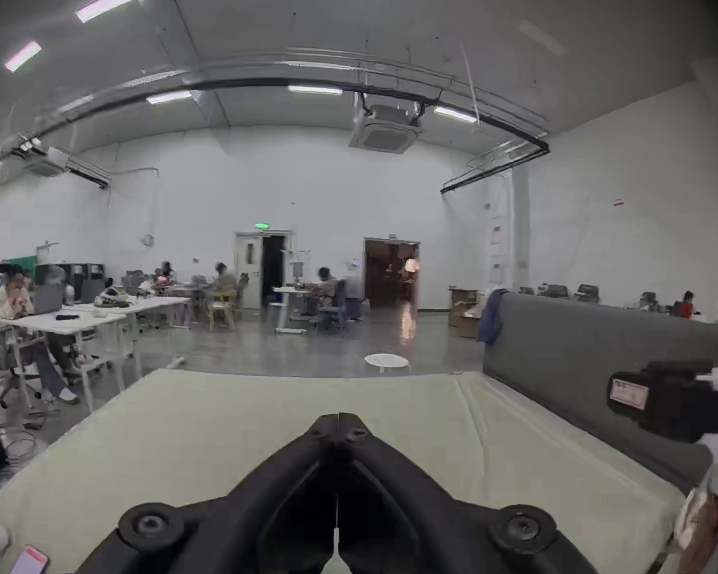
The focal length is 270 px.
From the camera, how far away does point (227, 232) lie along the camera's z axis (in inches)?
256.03

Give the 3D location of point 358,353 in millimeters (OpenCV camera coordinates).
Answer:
(-3, 911, 3605)

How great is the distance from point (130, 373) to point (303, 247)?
5.44 meters

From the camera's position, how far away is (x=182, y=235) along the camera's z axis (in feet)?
20.32

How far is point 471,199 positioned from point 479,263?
2.10m

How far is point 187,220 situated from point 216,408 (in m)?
7.09

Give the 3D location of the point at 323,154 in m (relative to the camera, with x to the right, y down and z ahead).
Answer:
(-0.942, -3.752, 6.960)

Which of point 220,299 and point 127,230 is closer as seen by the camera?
point 220,299

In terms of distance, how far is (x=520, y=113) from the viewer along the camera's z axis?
4.34m

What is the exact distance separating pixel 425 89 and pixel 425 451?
19.912 ft

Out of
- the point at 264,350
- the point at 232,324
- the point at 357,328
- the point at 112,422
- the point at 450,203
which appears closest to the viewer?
the point at 112,422

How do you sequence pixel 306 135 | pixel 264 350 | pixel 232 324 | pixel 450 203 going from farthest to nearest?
1. pixel 450 203
2. pixel 306 135
3. pixel 232 324
4. pixel 264 350

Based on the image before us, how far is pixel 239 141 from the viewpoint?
640.2 cm

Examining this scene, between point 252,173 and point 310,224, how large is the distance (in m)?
2.17

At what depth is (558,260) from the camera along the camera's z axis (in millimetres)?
6070

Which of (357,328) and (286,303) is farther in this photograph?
(357,328)

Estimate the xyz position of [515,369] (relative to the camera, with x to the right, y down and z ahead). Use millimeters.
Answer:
(856, 436, 1262)

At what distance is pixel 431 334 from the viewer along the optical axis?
5.16 m

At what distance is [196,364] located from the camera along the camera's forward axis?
255.9cm

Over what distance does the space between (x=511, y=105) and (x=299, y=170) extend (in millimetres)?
5508

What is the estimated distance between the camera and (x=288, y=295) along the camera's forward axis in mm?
4459

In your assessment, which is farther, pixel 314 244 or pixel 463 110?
pixel 314 244

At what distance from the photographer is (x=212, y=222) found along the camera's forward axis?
6389mm
